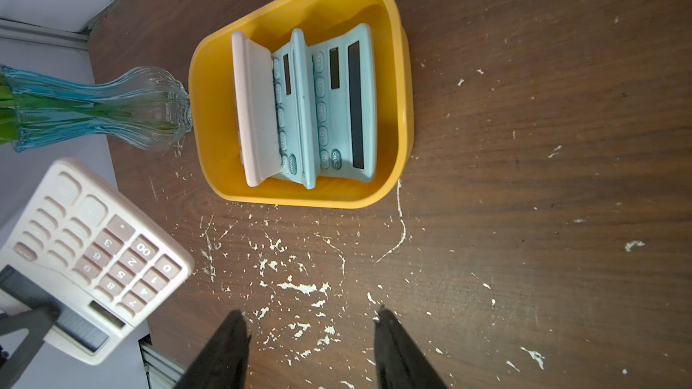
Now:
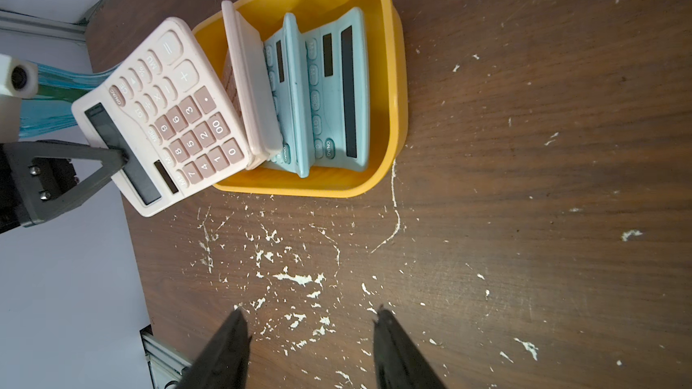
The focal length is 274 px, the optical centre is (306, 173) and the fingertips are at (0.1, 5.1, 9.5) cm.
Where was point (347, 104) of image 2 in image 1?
[354, 117]
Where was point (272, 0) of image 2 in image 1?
[280, 15]
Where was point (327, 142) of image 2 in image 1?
[334, 153]
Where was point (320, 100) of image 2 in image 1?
[326, 112]
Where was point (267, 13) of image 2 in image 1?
[275, 26]
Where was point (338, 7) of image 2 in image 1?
[345, 21]
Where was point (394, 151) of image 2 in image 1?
[402, 164]
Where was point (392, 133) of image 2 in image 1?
[401, 147]
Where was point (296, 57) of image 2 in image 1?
[303, 72]
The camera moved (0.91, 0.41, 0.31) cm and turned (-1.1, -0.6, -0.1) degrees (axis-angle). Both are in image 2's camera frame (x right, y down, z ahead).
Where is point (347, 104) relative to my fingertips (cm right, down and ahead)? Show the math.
Same point in image 1: (354, 117)
Lens distortion: small
With the camera's turn undone = (354, 117) rotated by (1.1, 0.6, 0.1) degrees = (357, 111)
Parallax in x = 357 - 347 = 10 px
Pixels from centre = 357 - 306 = 51 px
Depth = (focal length × move right - pixels from centre × move ahead) / parallax = (274 × 0.91 - 51 × 0.31) / 10 = (249.34 - 15.81) / 10 = 233.53 / 10 = 23.4 cm
Right of the camera ≈ 3.5 cm
Down from the camera ≈ -5.5 cm
From the fingertips = (right, down, depth) - fingertips = (3.5, -5.5, 23.4) - (0.1, 5.1, 9.5) = (3.4, -10.6, 13.9) cm
Between the fingers? no
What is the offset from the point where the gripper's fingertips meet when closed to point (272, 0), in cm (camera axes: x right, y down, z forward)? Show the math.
Same point in image 1: (280, 15)
Lens distortion: small
With the camera's turn undone = (280, 15) rotated by (1.1, 0.6, 0.1) degrees = (283, 8)
Parallax in x = 283 - 272 = 11 px
Pixels from centre = 283 - 306 = -23 px
Depth = (focal length × move right - pixels from centre × move ahead) / parallax = (274 × 0.91 - (-23) × 0.31) / 11 = (249.34 - (-7.13)) / 11 = 256.47 / 11 = 23.3 cm
Right of the camera ≈ -2.9 cm
Down from the camera ≈ -13.8 cm
From the fingertips = (right, down, depth) - fingertips = (-2.9, -13.8, 23.3) - (0.1, 5.1, 9.5) = (-3.0, -18.9, 13.8) cm
Between the fingers? no
